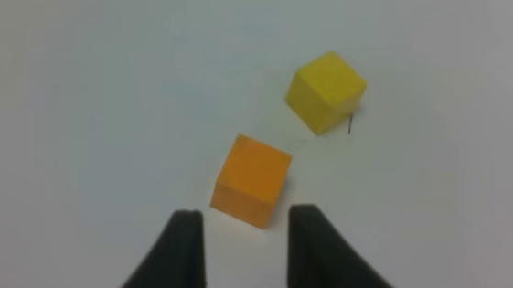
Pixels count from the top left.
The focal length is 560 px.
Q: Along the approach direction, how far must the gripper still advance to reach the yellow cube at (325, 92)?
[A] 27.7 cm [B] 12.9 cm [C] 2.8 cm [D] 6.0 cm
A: [A]
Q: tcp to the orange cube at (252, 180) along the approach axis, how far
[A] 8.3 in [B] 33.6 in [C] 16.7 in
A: [A]
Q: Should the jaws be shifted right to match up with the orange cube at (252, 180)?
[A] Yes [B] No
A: [A]
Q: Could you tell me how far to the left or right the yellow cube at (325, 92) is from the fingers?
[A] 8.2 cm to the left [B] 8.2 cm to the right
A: [B]
